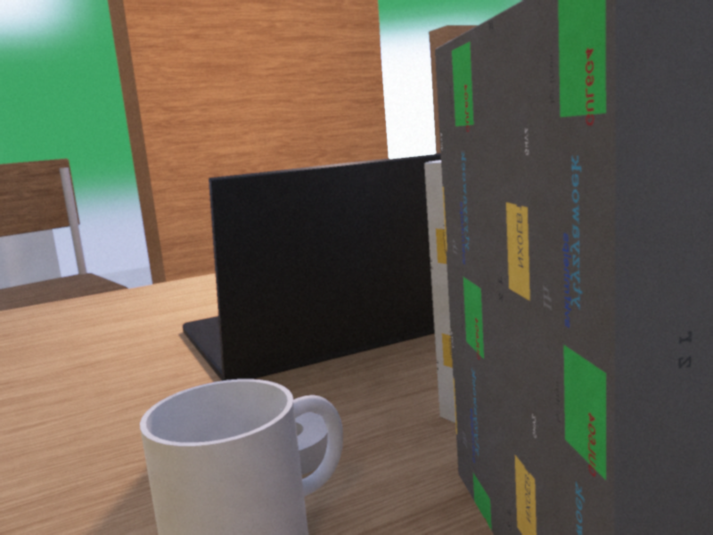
Find the distance between the spot at <281, 430> and the camera.

About 0.325 m

Find the distance between the laptop near <316, 265> and the camera.

About 0.602 m

Find the distance between the mug near <237, 467> and the camera.

About 0.309 m

Find the distance between the spot at <398, 264> and the camera.

About 0.648 m

Find the distance between the spot at <689, 41> and the camera.

About 0.184 m

Find the distance between the spot at <413, 265> and the camera.

About 0.658 m

